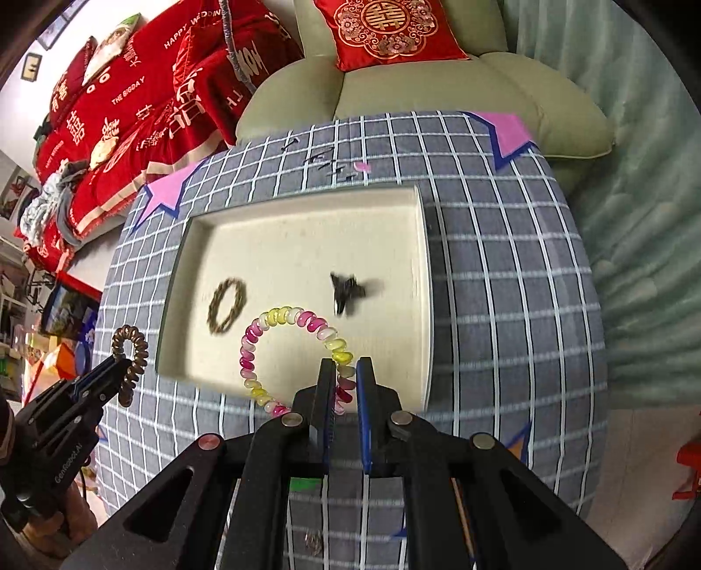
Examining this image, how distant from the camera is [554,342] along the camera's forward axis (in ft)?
0.66

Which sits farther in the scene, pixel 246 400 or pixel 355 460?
pixel 246 400

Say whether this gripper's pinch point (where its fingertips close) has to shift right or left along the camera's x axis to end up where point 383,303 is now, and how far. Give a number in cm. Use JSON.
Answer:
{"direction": "right", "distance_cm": 3.5}

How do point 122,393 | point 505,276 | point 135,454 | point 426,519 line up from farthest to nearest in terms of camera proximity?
point 135,454
point 505,276
point 122,393
point 426,519

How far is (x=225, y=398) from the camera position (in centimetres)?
25.5

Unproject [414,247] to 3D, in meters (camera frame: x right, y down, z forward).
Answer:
(0.071, -0.051, 0.258)

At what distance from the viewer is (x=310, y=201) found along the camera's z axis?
28.1 cm

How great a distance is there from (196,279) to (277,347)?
152 millimetres

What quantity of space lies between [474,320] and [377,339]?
0.09 metres

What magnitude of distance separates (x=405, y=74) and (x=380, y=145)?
1.537 ft

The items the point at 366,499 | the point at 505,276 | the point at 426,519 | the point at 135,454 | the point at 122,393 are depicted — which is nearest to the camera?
the point at 426,519

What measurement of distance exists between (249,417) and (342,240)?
0.681ft

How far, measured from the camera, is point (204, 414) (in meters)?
0.26

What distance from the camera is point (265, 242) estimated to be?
298 millimetres

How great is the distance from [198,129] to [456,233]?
83.5 centimetres

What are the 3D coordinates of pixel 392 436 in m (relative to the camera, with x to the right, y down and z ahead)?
(0.014, 0.039, 0.070)

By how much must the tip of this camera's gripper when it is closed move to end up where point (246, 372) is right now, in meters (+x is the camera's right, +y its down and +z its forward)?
(-0.057, 0.006, 0.017)

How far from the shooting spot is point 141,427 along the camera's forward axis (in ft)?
0.88

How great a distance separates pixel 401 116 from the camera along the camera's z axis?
1.062ft

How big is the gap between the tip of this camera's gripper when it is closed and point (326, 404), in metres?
0.05

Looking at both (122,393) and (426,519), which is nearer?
(426,519)

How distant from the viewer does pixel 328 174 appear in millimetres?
313

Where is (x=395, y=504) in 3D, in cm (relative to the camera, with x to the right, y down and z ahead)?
(4.7, 18.6, 19.0)

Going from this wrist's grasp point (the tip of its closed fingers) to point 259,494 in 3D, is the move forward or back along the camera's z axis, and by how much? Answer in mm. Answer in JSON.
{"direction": "back", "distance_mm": 84}

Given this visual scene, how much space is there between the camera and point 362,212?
283 mm

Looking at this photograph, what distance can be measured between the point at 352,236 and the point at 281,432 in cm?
23.3

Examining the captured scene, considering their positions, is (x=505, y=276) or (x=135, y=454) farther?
(x=135, y=454)
